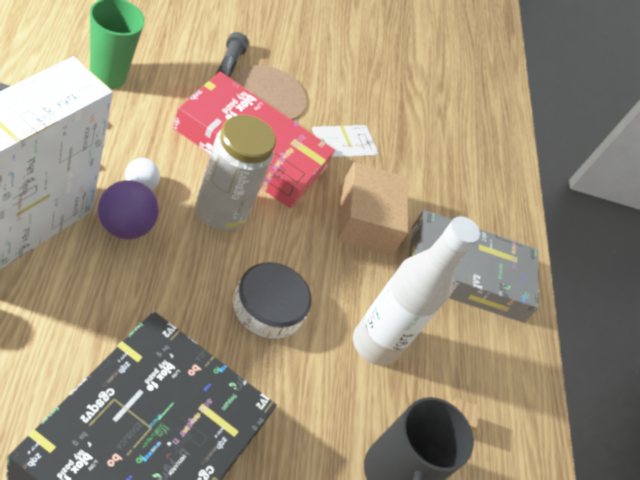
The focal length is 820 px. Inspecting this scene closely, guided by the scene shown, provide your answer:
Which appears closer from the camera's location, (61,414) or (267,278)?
(61,414)

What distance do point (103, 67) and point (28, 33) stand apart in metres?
0.131

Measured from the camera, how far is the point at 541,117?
2579 mm

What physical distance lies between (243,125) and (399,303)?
257 millimetres

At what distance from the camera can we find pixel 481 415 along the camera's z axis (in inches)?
37.48

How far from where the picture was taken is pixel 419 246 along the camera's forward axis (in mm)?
1023

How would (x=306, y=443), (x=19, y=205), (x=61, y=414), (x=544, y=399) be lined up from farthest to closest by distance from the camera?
(x=544, y=399) > (x=306, y=443) > (x=19, y=205) > (x=61, y=414)

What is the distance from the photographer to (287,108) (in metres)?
1.137

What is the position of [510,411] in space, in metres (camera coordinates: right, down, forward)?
(0.225, 0.202, 0.968)

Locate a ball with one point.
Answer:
(144, 172)

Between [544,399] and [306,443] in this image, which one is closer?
[306,443]

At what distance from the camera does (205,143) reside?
1040mm

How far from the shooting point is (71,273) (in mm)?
888

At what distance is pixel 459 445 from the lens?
2.707ft

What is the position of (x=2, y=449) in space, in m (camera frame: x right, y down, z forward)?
(-0.294, 0.194, 0.761)

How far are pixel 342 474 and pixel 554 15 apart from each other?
2.486 meters

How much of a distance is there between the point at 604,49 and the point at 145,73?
2.265m

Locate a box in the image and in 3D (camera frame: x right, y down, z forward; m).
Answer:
(292, 141), at (-0.035, -0.126, 1.053)

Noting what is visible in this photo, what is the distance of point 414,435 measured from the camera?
0.881 metres
